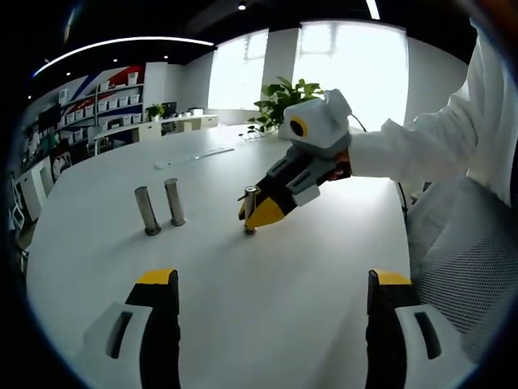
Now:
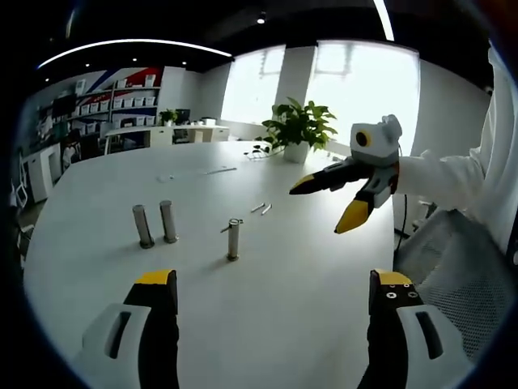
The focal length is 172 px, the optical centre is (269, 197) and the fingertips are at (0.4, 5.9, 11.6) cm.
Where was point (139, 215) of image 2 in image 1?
[143, 198]
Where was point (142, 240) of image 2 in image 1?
[147, 227]
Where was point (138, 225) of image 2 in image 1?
[142, 210]
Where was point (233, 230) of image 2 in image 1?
[250, 198]
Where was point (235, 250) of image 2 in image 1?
[252, 222]
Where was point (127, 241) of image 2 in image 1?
[131, 231]
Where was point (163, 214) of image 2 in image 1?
[169, 194]
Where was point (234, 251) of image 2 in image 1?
[251, 224]
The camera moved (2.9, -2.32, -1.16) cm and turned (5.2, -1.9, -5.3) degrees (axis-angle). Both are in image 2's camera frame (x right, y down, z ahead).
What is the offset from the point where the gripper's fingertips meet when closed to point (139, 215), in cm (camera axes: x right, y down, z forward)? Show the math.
Same point in image 1: (143, 198)
Lens distortion: too large to triangulate
Depth: about 18.6 cm
Right of the camera: about -18.0 cm
Down from the camera: about 2.4 cm
Offset = (right, down, depth) - fingertips = (-18.0, 2.4, 18.6) - (0.4, 5.9, 11.6) = (-18.4, -3.5, 7.0) cm
Is that point where the fingertips would close? no
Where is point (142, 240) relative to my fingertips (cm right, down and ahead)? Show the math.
Same point in image 1: (147, 227)
Lens distortion: too large to triangulate
Depth: about 20.0 cm
Right of the camera: about -19.3 cm
Down from the camera: about 6.4 cm
Offset = (right, down, depth) - fingertips = (-19.3, 6.4, 20.0) - (0.4, 5.9, 11.6) = (-19.7, 0.5, 8.4) cm
Is that point where the fingertips would close? no
